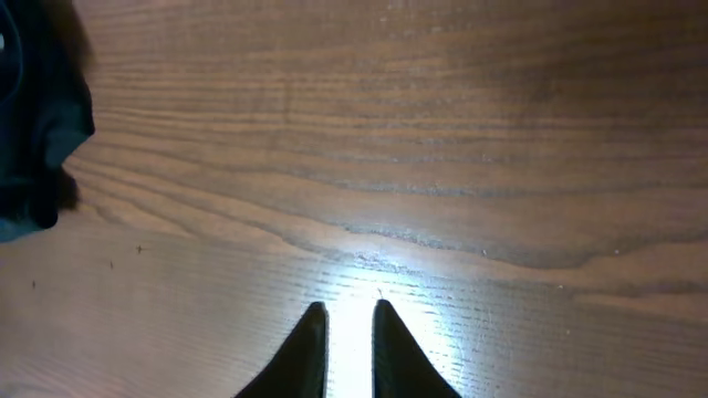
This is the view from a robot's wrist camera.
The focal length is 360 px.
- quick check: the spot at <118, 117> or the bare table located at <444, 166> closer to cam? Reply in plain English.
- The bare table located at <444, 166> is in front.
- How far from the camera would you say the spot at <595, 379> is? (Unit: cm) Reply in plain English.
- 18.0 cm.
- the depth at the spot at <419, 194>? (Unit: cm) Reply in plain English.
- 20.0 cm.
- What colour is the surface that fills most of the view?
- Brown
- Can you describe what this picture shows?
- A brown wooden surface with visible grain and a bright patch of reflected light, with a dark teal cloth-like item at the left edge and two dark gripper fingers at the bottom.
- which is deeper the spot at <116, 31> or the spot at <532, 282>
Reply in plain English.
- That would be the spot at <116, 31>.
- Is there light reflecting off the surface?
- Yes, near the bottom middle
